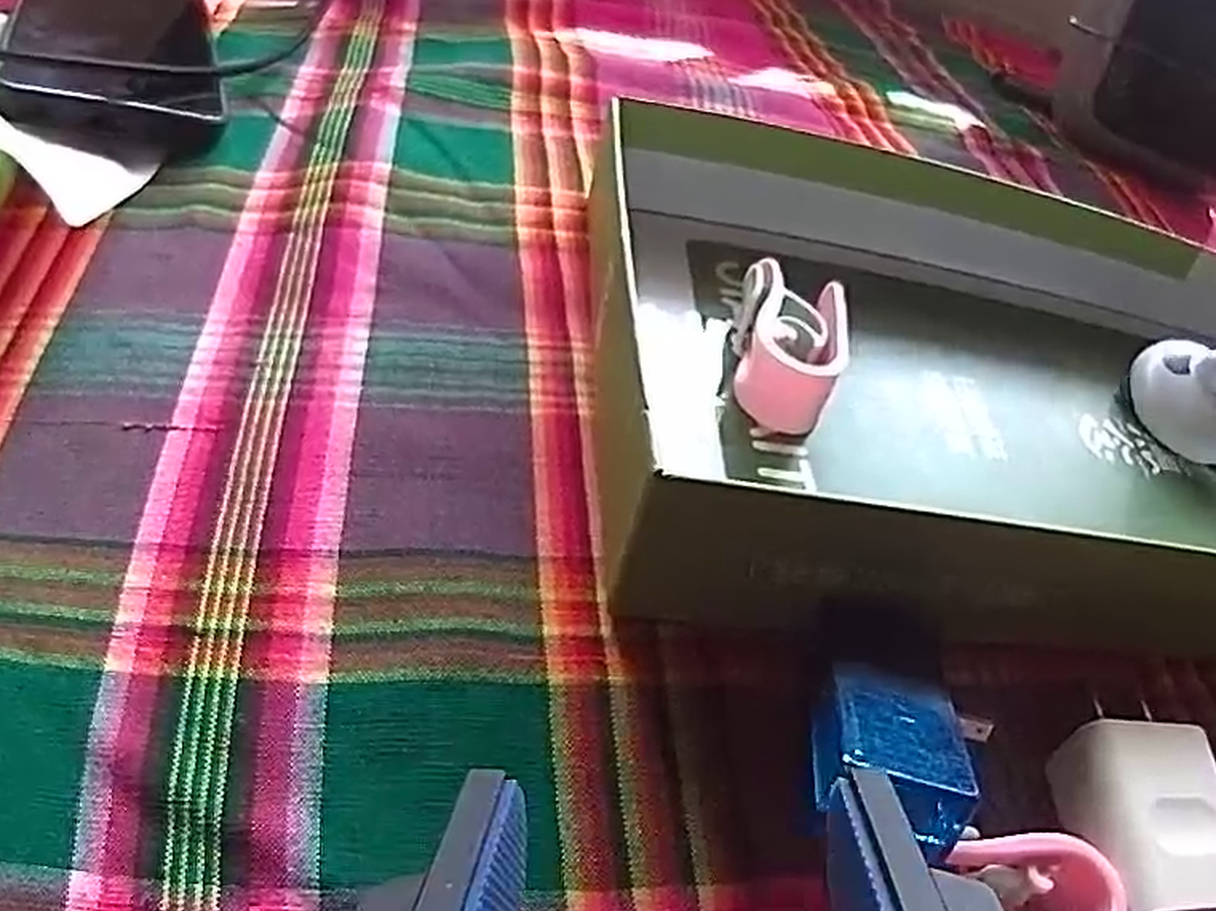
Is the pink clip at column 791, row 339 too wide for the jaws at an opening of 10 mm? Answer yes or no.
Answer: yes
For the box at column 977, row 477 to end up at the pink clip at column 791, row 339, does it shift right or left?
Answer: left
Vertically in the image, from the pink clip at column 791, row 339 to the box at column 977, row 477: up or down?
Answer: down
